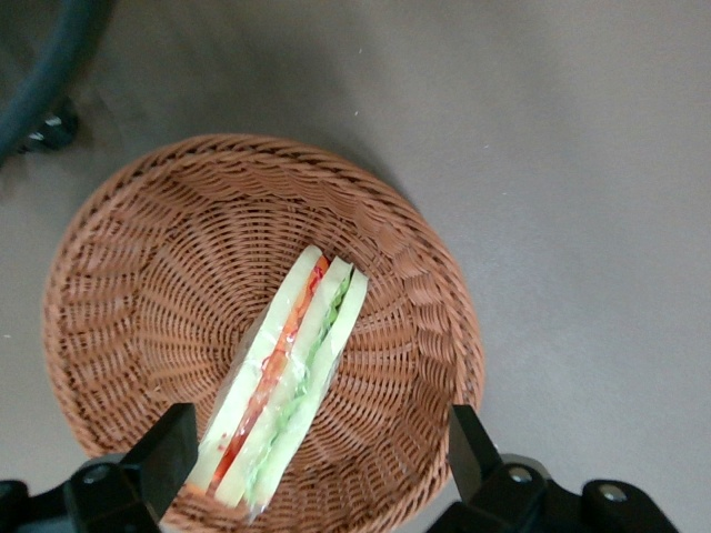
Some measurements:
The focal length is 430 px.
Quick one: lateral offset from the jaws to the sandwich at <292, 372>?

left by 24 millimeters

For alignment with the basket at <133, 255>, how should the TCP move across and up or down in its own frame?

left by 149 millimeters; up by 39 millimeters

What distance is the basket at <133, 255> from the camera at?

309 millimeters

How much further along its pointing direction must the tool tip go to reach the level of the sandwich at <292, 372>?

75 millimeters

